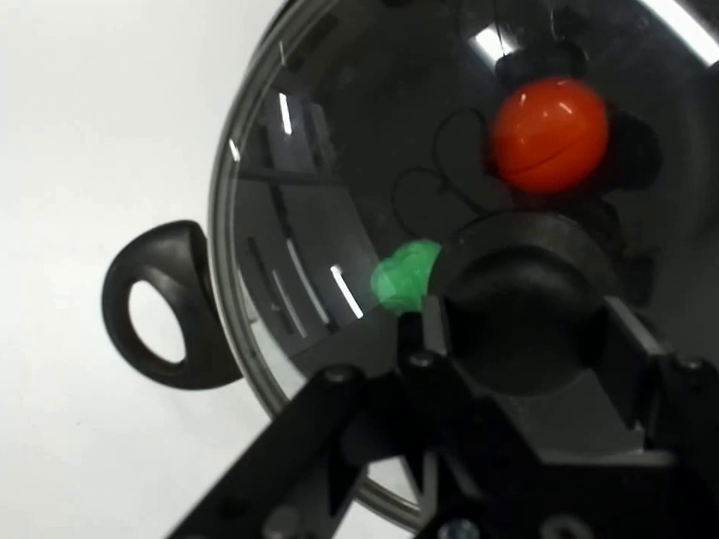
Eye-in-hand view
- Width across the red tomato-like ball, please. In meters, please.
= 0.057
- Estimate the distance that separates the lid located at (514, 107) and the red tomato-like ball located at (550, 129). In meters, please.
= 0.022
